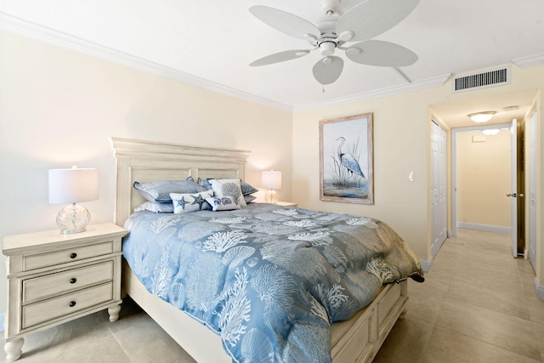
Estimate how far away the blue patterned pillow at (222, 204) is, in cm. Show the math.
Opposite edges: (205, 199), (240, 207)
Actual size: about 38.2 cm
Size in the image = sqrt((240 - 205)^2 + (207 - 199)^2) = 36 px
Focal length: about 250 px
Distance from the camera = focal length * actual size / size in the image = 250 * 38.2 / 36 = 265.3 cm
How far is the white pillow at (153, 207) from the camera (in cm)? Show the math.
Opposite edges: (134, 208), (173, 209)
Actual size: about 38.2 cm
Size in the image = sqrt((173 - 134)^2 + (209 - 208)^2) = 39 px
Distance from the camera = focal length * actual size / size in the image = 250 * 38.2 / 39 = 244.9 cm
